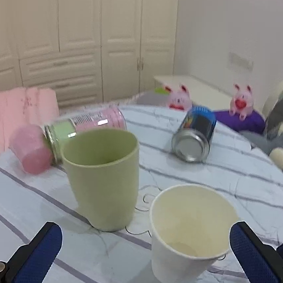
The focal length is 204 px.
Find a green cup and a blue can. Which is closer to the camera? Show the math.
Green cup: pixel (100, 179), depth ≈ 17.4 cm
Blue can: pixel (195, 139), depth ≈ 31.2 cm
Depths: 17.4 < 31.2
Answer: green cup
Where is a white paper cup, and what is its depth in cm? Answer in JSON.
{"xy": [190, 235], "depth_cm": 18.8}
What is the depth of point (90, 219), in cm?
22.0
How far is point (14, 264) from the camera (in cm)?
6.5
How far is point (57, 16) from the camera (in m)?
1.316
